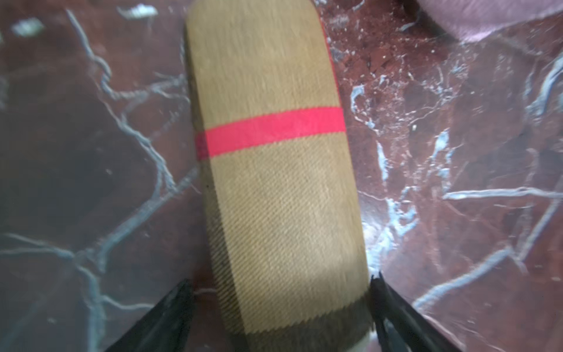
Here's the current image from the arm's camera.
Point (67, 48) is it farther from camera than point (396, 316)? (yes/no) yes
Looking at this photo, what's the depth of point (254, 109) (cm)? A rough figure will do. 7 cm
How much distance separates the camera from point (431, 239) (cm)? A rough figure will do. 12 cm
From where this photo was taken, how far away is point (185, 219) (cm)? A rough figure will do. 10 cm
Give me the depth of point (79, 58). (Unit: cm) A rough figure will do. 10 cm
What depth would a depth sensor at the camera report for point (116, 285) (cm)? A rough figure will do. 9 cm
